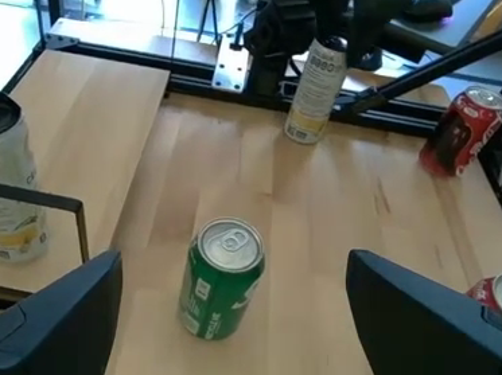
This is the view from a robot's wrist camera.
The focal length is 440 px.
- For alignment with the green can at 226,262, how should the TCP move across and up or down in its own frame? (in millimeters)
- 18 mm right, then 113 mm down.
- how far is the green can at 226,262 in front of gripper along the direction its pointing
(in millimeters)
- 207 mm.
